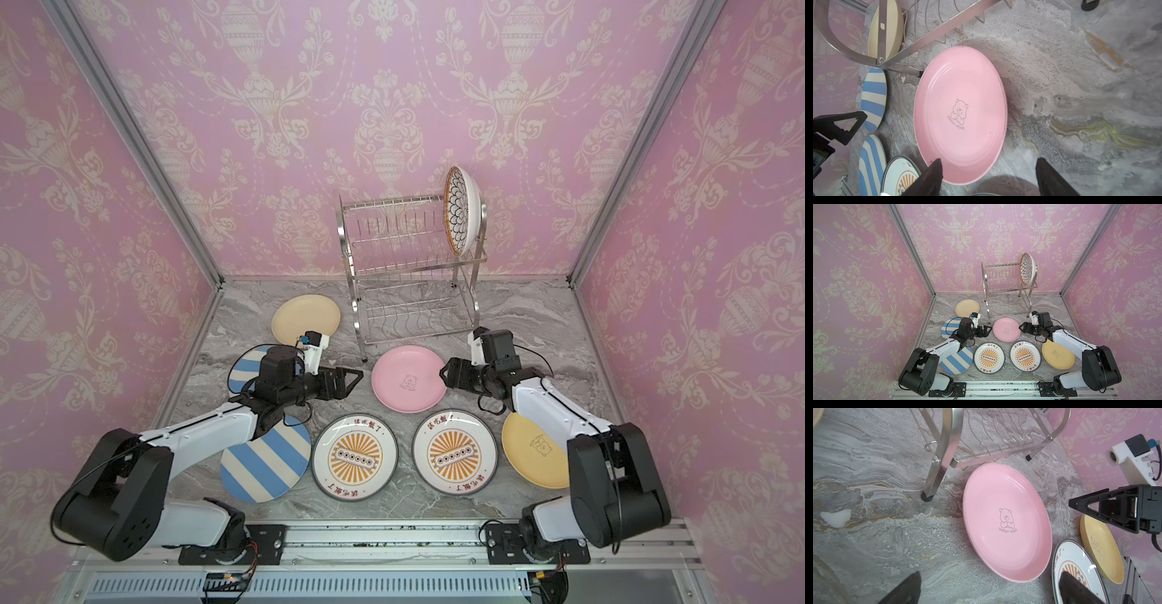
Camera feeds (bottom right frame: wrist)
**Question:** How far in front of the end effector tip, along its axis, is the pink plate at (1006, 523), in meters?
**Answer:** 0.163 m

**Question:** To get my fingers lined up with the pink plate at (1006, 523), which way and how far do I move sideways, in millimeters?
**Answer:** right by 33 mm

